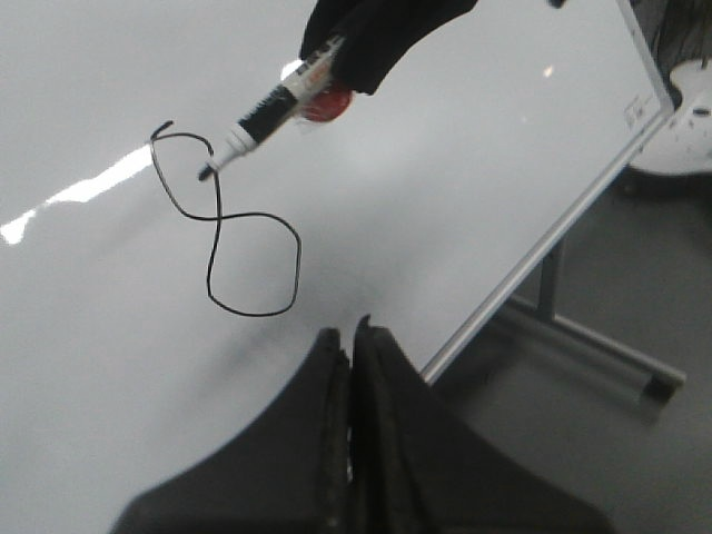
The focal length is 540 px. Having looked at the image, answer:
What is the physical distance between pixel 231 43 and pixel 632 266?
1486 mm

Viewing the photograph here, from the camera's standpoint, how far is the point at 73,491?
1.104ft

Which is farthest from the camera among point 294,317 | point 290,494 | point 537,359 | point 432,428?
point 537,359

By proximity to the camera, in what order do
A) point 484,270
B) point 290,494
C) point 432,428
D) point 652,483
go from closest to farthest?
1. point 290,494
2. point 432,428
3. point 484,270
4. point 652,483

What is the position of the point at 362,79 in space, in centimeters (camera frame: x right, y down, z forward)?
(0.2, -7.7, 25.9)

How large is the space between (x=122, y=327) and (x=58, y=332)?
0.037 metres

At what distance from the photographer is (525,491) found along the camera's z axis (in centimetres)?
6.7

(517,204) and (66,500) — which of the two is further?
(517,204)

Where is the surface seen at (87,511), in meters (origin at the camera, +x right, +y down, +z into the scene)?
(-0.167, 0.166, 0.340)

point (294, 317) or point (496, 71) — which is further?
point (496, 71)

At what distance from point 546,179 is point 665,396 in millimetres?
954

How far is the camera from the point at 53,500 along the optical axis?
13.00 inches

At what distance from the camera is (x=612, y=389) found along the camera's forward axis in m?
1.312

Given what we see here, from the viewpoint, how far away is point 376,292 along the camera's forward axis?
46.5 cm

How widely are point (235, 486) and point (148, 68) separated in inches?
14.52

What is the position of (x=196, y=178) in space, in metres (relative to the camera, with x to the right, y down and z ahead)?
(-0.115, -0.046, 0.390)

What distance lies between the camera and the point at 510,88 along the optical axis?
0.564 m

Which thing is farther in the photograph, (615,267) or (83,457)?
(615,267)

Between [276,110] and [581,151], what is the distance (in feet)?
1.583

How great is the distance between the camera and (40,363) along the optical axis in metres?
0.332

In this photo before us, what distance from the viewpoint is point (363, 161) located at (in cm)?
46.4

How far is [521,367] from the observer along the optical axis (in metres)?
1.394

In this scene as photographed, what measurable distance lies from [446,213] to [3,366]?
14.18 inches
